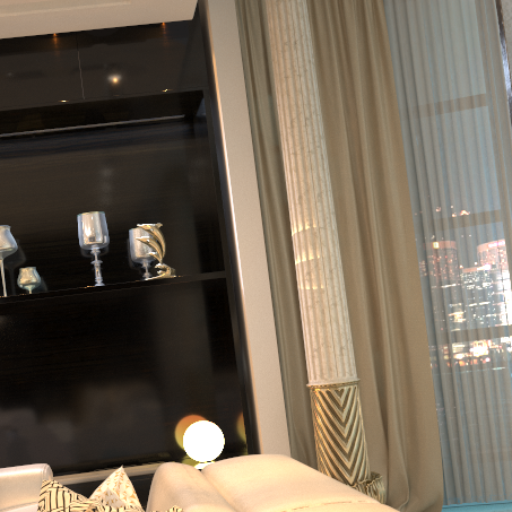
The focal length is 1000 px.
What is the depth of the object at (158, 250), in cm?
509.2
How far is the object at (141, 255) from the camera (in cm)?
533.5
